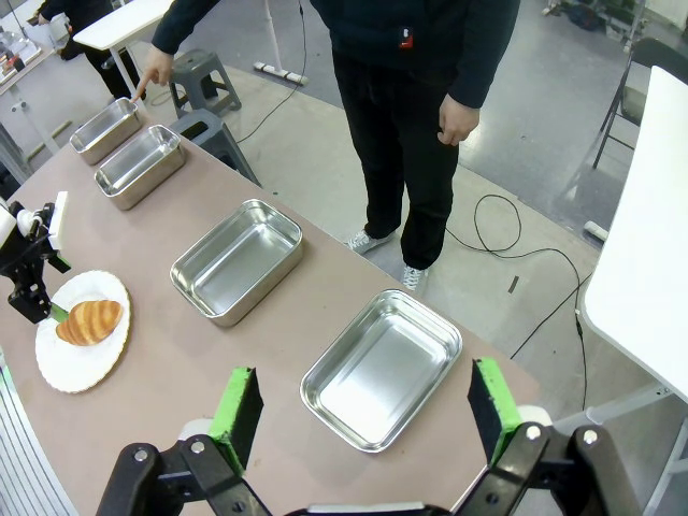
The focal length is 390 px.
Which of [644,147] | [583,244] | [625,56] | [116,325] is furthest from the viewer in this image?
[625,56]

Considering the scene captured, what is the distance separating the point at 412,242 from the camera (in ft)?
4.485

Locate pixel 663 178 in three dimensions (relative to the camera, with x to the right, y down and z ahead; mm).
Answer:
(714, -195, 640)

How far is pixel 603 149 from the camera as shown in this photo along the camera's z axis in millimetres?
1888

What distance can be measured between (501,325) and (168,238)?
1.250m

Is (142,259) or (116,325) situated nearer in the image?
(116,325)

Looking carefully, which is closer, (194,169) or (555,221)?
(194,169)

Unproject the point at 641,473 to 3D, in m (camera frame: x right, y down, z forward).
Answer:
(1.154, 0.808, 1.022)

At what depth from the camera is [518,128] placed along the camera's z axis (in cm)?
200.8

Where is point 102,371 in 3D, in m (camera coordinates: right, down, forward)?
(-0.370, 0.161, 0.496)

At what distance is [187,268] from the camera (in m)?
0.557

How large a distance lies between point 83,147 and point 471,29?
36.45 inches

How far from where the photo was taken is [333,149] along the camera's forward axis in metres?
2.026

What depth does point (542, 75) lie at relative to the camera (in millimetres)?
2305

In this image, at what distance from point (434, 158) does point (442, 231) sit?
1.321 ft

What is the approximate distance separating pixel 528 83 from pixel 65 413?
113.96 inches

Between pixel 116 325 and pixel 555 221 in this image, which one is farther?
pixel 555 221

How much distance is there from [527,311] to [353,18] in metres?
1.271

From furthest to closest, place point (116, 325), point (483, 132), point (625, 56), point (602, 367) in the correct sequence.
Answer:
point (625, 56), point (483, 132), point (602, 367), point (116, 325)

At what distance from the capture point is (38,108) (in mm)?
2741

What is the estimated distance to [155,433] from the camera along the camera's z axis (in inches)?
18.09

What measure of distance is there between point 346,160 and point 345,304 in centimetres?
155.5

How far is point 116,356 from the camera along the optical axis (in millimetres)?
507
